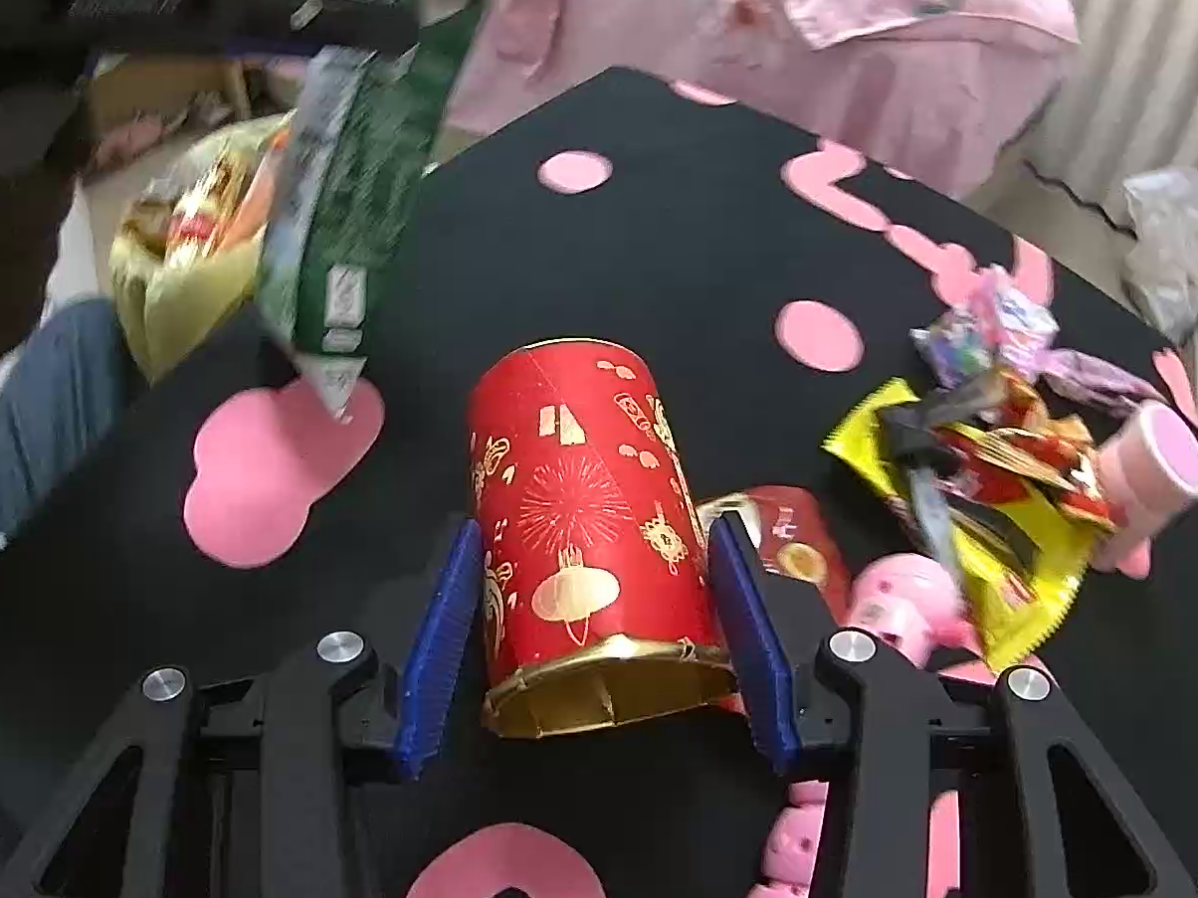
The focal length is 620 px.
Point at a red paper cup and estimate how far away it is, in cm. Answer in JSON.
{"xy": [600, 609], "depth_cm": 9.9}
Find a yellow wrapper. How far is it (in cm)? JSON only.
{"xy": [1015, 609], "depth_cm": 17.7}
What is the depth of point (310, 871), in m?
0.040
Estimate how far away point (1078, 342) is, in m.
0.306
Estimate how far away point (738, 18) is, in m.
0.476
